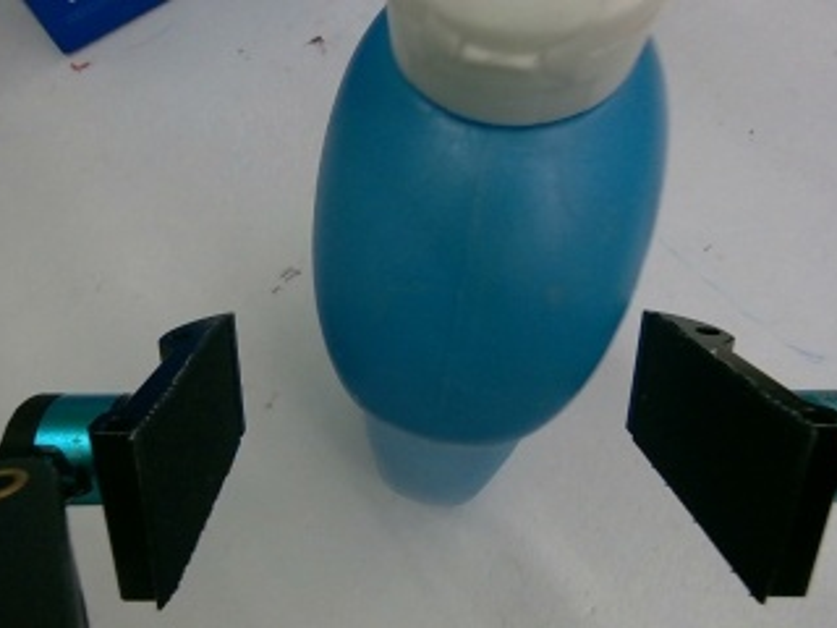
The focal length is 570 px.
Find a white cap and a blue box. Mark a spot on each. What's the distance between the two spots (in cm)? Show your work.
White cap: at (516, 61), depth ≈ 6.2 cm
Blue box: at (69, 27), depth ≈ 31.2 cm
Offset across the image ≈ 22.6 cm
Depth offset = 31.2 - 6.2 = 25.0 cm
Straight-line distance = √(offset across the image² + depth offset²) = √(22.6² + 25.0²) = 33.7 cm
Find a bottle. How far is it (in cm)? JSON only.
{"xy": [493, 163], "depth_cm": 7.1}
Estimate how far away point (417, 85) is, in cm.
7.2
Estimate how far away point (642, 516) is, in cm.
21.2
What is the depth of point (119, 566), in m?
0.069
